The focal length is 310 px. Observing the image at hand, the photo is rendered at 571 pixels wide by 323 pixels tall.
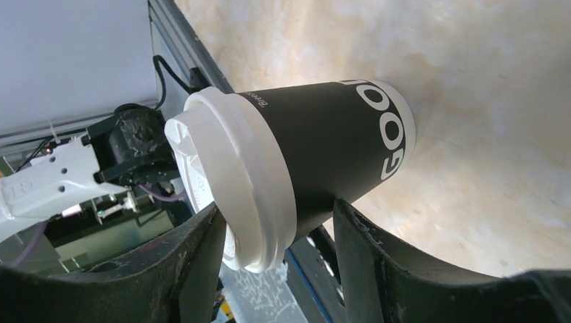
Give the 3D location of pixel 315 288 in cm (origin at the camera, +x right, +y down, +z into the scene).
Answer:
(3.3, 14.3, 35.2)

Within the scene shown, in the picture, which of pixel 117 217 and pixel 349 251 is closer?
pixel 349 251

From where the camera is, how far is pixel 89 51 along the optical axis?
1.860ft

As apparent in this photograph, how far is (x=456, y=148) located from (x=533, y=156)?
34 mm

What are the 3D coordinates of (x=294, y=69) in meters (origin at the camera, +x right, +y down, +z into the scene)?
(0.008, -0.075, 0.257)

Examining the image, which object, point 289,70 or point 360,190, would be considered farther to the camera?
point 289,70

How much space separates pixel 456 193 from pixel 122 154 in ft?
1.050

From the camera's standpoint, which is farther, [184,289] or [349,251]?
[349,251]

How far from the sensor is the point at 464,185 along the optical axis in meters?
0.163

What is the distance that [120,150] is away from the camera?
34.0 cm

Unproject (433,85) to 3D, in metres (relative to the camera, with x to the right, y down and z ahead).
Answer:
(0.076, -0.039, 0.160)

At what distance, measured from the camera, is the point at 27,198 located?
1.108ft

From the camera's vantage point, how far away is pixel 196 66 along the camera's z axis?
0.450m

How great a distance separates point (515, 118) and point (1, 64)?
27.04 inches

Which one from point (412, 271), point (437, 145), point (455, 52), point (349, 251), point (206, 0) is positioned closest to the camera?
point (412, 271)

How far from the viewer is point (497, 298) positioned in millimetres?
40

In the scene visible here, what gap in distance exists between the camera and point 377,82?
0.185 meters

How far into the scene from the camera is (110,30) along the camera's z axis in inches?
21.93

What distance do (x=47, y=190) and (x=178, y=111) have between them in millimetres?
300

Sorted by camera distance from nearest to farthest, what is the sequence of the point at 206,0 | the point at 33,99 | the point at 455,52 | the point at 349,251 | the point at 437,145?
1. the point at 349,251
2. the point at 455,52
3. the point at 437,145
4. the point at 206,0
5. the point at 33,99

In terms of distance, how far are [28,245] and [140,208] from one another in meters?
3.493

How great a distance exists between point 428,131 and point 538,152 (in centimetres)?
5.2

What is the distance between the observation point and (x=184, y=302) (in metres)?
0.084
